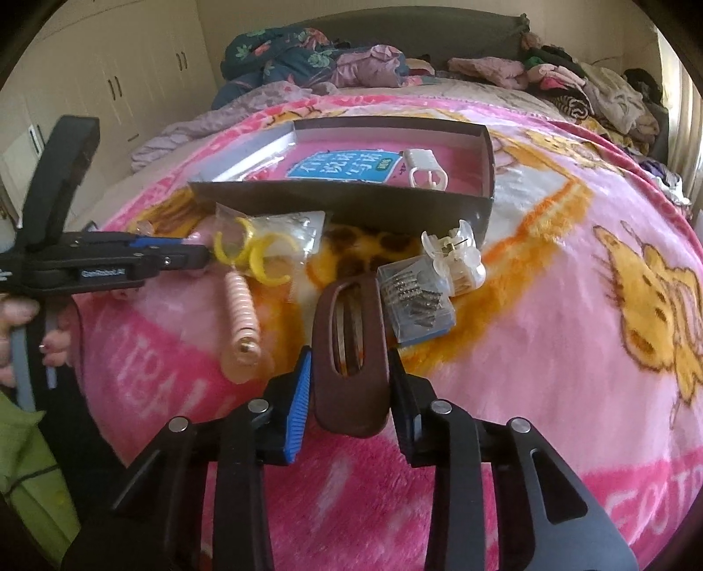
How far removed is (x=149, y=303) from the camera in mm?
192

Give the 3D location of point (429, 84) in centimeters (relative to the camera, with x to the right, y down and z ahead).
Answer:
(38.7, -98.4, 98.4)

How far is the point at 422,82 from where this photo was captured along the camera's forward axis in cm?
97.8

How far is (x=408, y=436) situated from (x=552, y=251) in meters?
0.17

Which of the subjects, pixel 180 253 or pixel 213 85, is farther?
pixel 213 85

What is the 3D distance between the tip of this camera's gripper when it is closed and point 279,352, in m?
0.05

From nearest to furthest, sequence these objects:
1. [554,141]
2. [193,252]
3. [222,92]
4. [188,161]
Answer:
[193,252], [554,141], [188,161], [222,92]

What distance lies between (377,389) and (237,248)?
0.443ft

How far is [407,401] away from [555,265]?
153 millimetres

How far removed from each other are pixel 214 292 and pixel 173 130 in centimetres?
116.2

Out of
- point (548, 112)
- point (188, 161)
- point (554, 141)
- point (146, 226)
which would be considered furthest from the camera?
point (548, 112)

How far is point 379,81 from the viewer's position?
3.122 feet

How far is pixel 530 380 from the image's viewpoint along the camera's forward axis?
0.11 metres

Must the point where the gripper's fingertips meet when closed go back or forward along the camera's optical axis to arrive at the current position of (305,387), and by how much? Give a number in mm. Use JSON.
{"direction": "back", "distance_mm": 32}

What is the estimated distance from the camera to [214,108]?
3.359ft

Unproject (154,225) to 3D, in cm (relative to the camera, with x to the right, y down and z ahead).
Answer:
(-24.9, -8.0, 27.3)

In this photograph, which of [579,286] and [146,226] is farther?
[146,226]

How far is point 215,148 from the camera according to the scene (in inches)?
18.93

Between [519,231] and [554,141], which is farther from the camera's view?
[554,141]

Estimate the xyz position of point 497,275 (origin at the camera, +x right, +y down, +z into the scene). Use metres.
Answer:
(0.096, -0.008, 0.156)

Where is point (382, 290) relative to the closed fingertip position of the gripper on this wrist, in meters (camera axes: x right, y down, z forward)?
(0.017, -0.036, 0.014)

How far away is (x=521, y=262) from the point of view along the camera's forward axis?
15.9 cm

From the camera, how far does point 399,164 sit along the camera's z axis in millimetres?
269

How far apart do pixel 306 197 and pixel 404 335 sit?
130 millimetres

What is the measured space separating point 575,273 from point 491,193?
85 millimetres

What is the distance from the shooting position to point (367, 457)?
0.340 feet

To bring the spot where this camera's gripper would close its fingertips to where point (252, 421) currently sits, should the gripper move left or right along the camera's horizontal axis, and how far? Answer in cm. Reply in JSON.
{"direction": "left", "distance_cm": 3.0}
